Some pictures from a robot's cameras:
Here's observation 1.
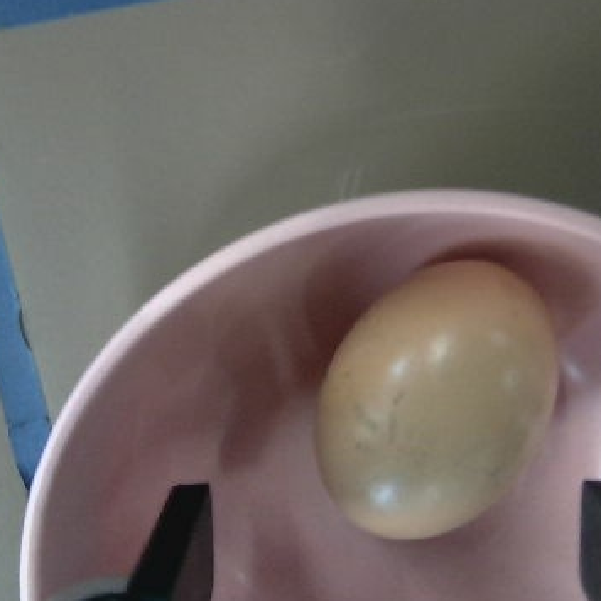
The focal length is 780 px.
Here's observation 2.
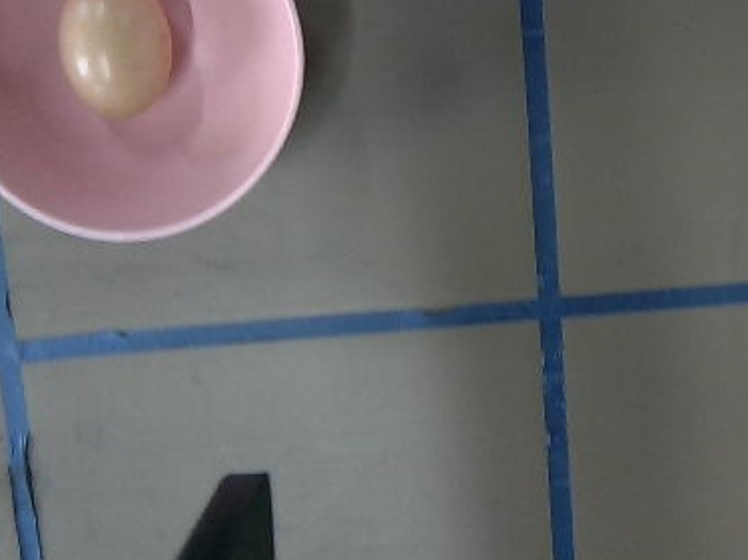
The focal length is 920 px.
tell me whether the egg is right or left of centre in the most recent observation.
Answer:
left
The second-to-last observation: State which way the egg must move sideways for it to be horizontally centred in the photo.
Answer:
left
